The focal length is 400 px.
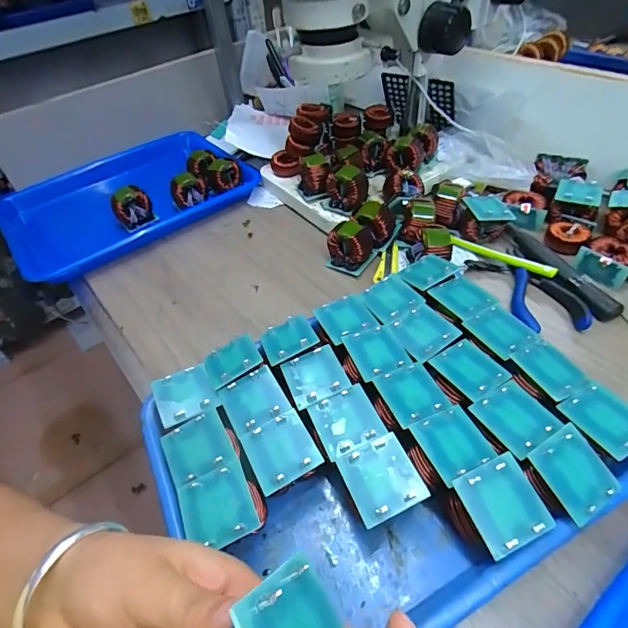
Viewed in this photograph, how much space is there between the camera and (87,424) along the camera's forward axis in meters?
1.287

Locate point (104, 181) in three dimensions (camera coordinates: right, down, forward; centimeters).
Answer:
(-34.7, -21.9, 66.6)

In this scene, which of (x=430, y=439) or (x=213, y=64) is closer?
(x=430, y=439)

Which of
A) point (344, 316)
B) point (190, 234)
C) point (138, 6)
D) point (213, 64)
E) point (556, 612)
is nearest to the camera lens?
point (556, 612)

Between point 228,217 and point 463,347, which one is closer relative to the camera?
point 463,347

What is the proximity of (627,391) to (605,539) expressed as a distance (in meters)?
0.135

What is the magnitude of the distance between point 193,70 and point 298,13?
1.264 feet

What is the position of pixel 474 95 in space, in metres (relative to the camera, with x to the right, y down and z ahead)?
(0.240, -0.327, 0.605)

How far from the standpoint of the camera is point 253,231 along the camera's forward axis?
1.802ft

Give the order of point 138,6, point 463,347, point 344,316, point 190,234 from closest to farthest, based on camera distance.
point 463,347 < point 344,316 < point 190,234 < point 138,6

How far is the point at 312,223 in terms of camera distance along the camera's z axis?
1.758 feet

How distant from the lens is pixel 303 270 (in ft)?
1.583

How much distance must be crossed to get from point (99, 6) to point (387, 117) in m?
1.006

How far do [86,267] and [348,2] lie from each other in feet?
1.346

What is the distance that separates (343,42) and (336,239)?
21.0cm

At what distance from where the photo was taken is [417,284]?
1.258 ft

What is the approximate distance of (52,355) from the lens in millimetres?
1409

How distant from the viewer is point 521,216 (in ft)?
1.609

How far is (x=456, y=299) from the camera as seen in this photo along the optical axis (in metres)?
0.365

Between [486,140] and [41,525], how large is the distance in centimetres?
59.9

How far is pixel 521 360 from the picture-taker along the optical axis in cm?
31.4

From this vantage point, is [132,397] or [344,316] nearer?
[344,316]

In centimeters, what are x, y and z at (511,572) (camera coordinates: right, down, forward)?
(11.5, 15.1, 23.6)
